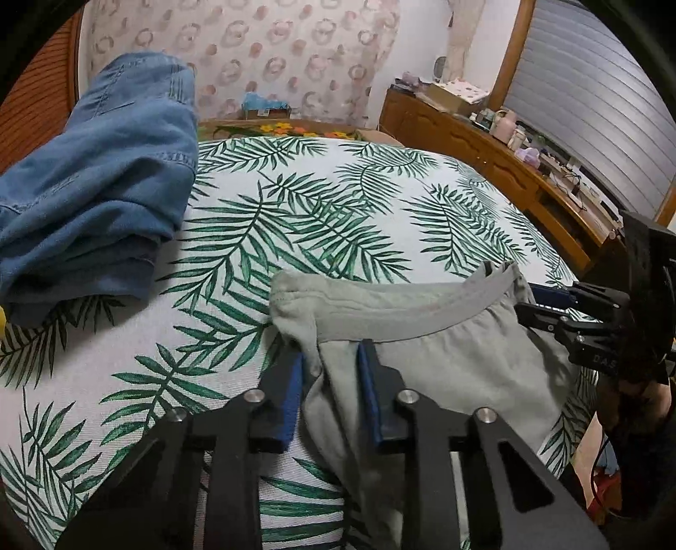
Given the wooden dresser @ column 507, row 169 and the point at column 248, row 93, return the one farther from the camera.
point at column 248, row 93
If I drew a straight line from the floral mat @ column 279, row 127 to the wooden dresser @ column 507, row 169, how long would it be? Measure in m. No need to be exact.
1.27
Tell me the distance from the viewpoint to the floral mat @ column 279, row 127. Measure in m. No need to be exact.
1.08
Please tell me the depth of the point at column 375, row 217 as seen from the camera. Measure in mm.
245
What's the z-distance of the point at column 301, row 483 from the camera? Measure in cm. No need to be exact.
10
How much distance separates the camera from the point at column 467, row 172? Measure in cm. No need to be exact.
43
